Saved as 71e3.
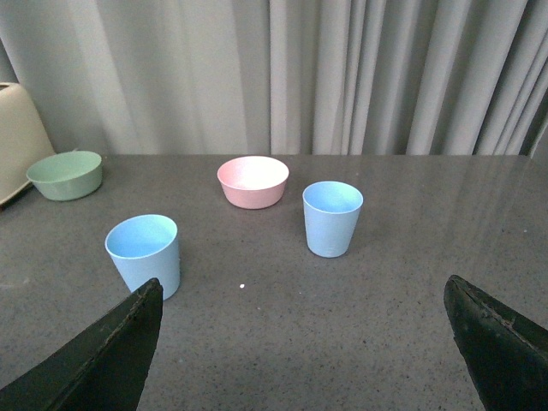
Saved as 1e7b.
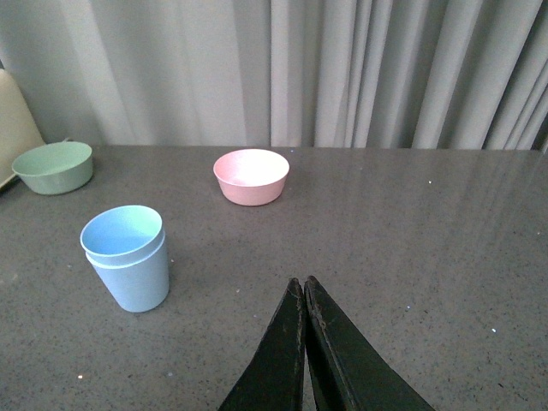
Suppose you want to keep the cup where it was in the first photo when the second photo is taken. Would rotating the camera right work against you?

yes

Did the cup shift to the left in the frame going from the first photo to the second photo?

yes

